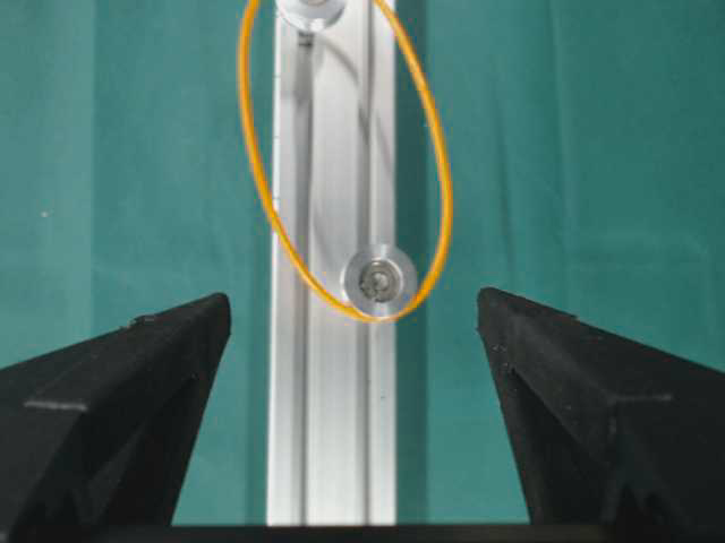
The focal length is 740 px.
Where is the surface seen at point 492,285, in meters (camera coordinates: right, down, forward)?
(0.070, 0.002, 0.382)

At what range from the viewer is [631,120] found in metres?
0.400

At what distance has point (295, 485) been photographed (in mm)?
342

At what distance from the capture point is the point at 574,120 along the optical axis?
0.396 m

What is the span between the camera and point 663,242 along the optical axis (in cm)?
39.6

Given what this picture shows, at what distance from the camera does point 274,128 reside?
0.349m

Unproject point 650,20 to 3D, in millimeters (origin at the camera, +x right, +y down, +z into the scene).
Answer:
(162, -145, 407)

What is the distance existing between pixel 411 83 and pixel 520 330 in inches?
11.05

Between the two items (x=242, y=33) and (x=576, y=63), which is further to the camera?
(x=576, y=63)

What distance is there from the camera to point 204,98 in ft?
1.218

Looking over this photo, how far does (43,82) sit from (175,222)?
9.4 cm

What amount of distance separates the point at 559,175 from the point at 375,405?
0.521 feet

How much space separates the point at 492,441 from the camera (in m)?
0.379

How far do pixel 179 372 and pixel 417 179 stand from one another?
0.276m

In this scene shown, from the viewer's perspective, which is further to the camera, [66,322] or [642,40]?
[642,40]

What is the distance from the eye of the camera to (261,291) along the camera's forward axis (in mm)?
367

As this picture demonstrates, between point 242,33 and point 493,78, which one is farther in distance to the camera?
point 493,78

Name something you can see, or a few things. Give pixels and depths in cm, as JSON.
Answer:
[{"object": "shaft", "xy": [380, 277], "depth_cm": 30.9}]
